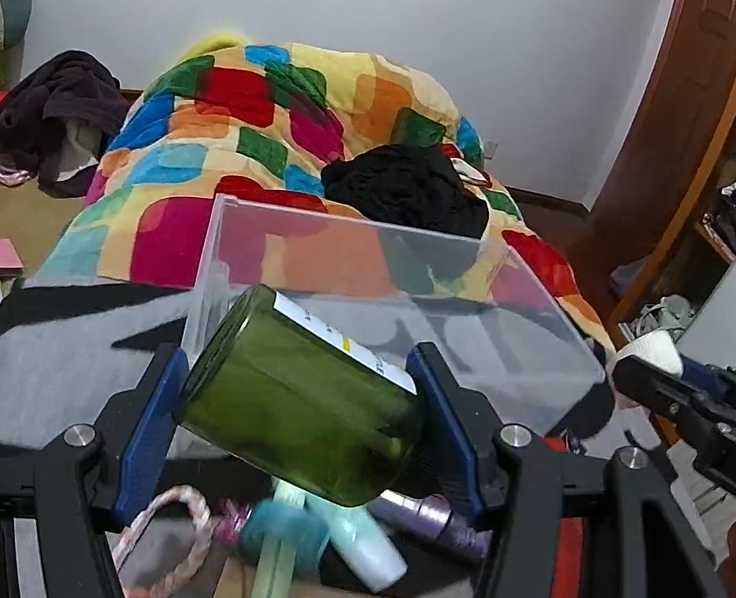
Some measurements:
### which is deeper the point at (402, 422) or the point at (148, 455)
the point at (402, 422)

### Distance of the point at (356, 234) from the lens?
around 32.8 cm

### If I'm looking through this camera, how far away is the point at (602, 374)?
around 25.4 cm

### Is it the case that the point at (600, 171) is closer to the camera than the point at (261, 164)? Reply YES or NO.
NO

